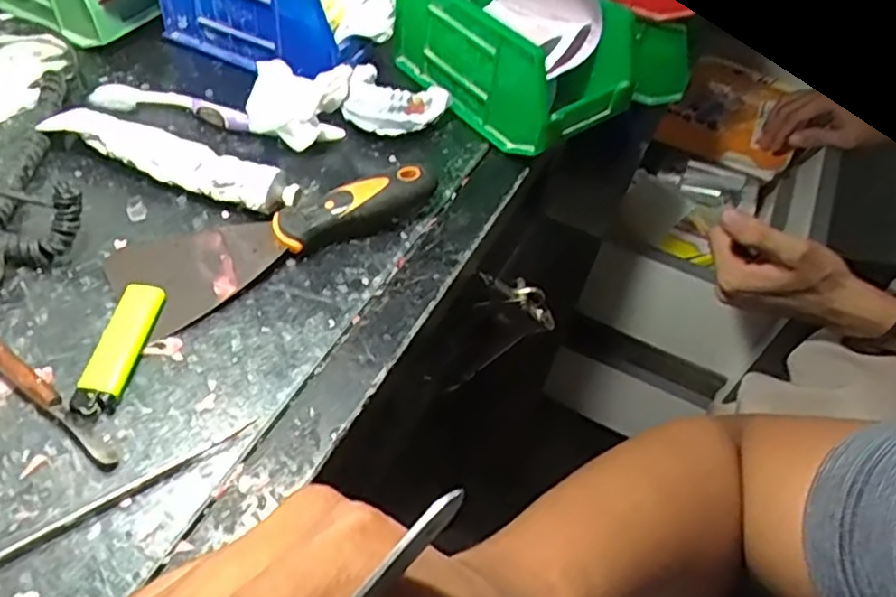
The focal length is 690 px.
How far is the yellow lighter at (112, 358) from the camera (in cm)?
39.1
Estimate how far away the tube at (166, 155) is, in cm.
46.3
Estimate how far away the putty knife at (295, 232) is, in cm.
43.5
